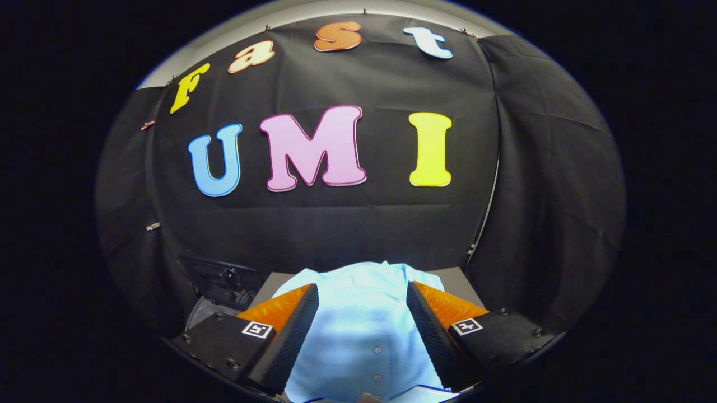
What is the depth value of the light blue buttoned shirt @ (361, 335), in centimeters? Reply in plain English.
Measured from the camera, the light blue buttoned shirt @ (361, 335) is 17.6 cm away.
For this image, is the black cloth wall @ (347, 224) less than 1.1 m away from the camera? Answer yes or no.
yes
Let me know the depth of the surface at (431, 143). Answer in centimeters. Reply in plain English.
Along the camera's viewing axis, the surface at (431, 143) is 54.6 cm out.
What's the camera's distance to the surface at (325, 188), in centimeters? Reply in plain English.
The depth of the surface at (325, 188) is 59.5 cm.
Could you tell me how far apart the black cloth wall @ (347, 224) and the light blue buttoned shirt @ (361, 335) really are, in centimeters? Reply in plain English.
Measured point to point, the black cloth wall @ (347, 224) and the light blue buttoned shirt @ (361, 335) are 47.9 cm apart.
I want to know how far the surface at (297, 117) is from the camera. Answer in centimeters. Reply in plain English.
Looking through the camera, the surface at (297, 117) is about 51.7 cm away.
